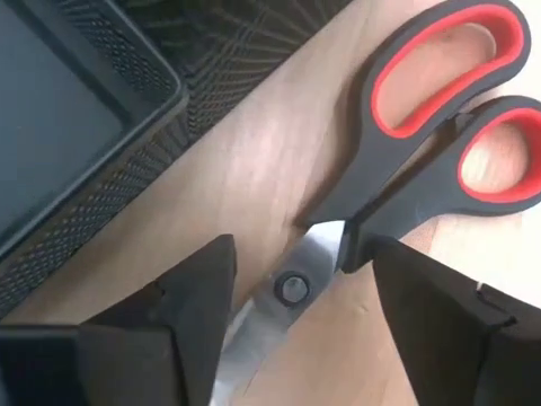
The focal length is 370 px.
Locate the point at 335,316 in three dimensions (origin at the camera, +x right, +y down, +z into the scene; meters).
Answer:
(0.020, 0.034, 0.110)

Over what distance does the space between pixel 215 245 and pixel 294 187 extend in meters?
0.029

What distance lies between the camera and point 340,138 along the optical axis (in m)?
0.108

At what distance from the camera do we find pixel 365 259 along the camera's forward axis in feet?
0.337

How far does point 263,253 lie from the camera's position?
0.353 ft

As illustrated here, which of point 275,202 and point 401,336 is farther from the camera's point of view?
point 275,202

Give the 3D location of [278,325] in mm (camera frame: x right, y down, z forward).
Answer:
(3, 36, 108)

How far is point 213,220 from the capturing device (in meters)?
0.106

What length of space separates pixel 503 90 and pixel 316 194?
0.063 metres

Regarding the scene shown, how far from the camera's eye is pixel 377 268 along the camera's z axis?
9.9 centimetres

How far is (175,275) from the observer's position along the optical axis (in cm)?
7.8

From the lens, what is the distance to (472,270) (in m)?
0.108

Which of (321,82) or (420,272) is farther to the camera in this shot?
(321,82)

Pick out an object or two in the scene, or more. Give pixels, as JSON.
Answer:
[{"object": "organizer", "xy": [45, 148]}]

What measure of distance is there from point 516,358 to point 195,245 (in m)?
0.080

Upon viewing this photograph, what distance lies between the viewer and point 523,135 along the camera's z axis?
10.7 cm

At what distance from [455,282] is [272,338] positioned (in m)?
0.056

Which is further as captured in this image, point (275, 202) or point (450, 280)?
point (275, 202)
